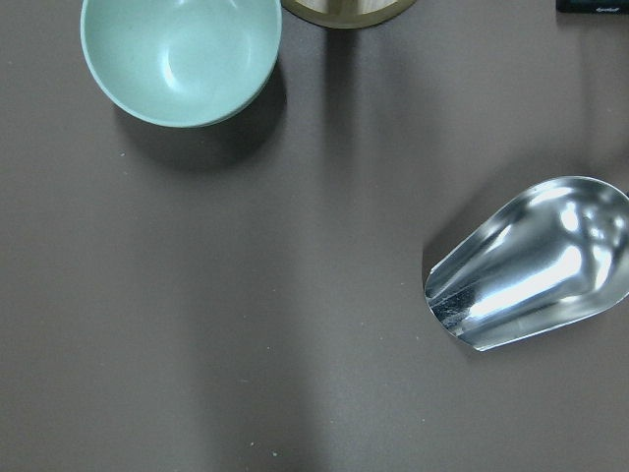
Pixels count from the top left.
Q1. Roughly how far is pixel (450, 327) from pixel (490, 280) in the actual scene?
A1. approx. 4.6 cm

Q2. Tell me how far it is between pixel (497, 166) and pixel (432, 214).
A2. approx. 6.1 cm

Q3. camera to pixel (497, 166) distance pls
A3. approx. 34.4 cm

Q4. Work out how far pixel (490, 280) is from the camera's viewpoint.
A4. approx. 32.8 cm

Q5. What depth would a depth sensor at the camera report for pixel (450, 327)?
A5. approx. 33.9 cm

